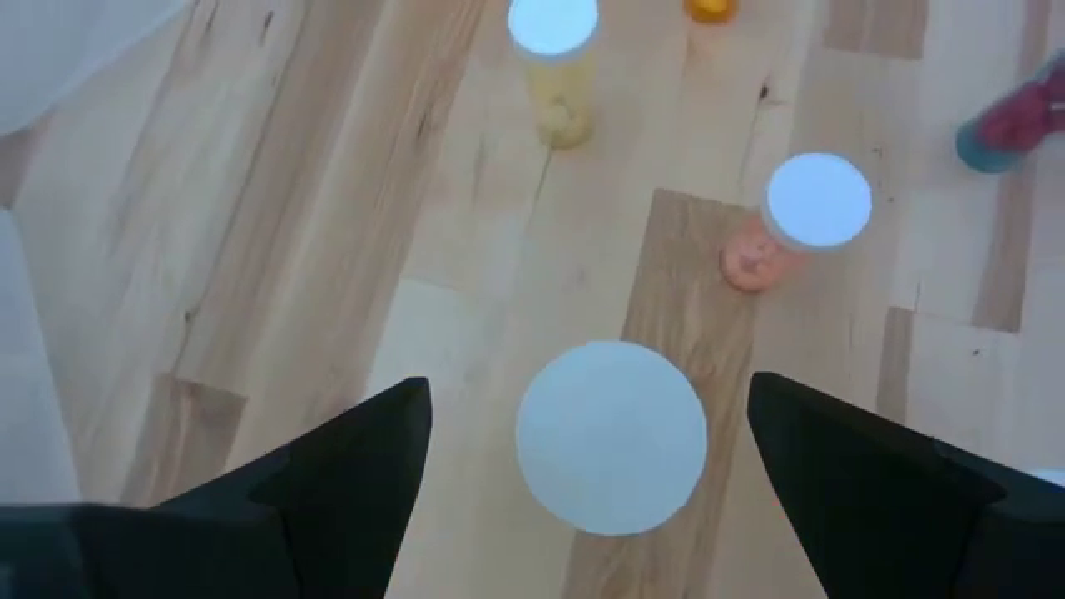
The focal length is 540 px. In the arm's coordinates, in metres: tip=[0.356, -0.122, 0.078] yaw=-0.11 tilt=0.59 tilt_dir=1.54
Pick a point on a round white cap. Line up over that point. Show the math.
Round white cap: pixel (611, 421)
Where the gripper would land: (584, 404)
Gap right in the picture ≈ 0.006 m
Gap up in the picture ≈ -0.003 m
Picture right, in the arm's axes = (cos(yaw), sin(yaw)) = (cos(-0.11), sin(-0.11)) = (0.994, -0.110)
Picture up, in the arm's axes = (-sin(yaw), cos(yaw)) = (0.110, 0.994)
Move = gap right * picture right + gap up * picture up = 0.006 * (0.994, -0.110) + (-0.003) * (0.110, 0.994) = (0.006, -0.004) m
Goal = tip + move = (0.356, -0.122) + (0.006, -0.004) = (0.362, -0.126) m
Length of the move = sqrt(0.006^2 + (-0.004)^2) = 0.007 m
Already lined up (within 0.02 m)? 0.007 < 0.02, so yes
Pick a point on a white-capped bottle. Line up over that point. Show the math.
White-capped bottle: pixel (563, 117)
Where the gripper would land: (584, 404)
Gap right in the picture ≈ -0.004 m
Gap up in the picture ≈ 0.104 m
Picture right, in the arm's axes = (cos(yaw), sin(yaw)) = (cos(-0.11), sin(-0.11)) = (0.994, -0.110)
Picture up, in the arm's axes = (-sin(yaw), cos(yaw)) = (0.110, 0.994)
Move = gap right * picture right + gap up * picture up = -0.004 * (0.994, -0.110) + 0.104 * (0.110, 0.994) = (0.007, 0.104) m
Goal = tip + move = (0.356, -0.122) + (0.007, 0.104) = (0.363, -0.018) m
Length of the move = sqrt(0.007^2 + 0.104^2) = 0.104 m
Already lined up (within 0.02 m)? 0.104 >= 0.02, so no
